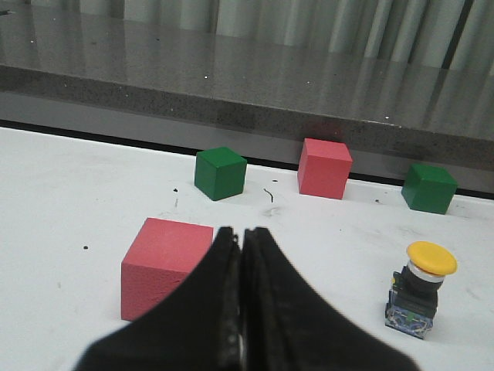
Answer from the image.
the green cube seen at (220, 173)_width = 7 centimetres.
the button compared to the green cube seen at (220, 173), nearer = The button.
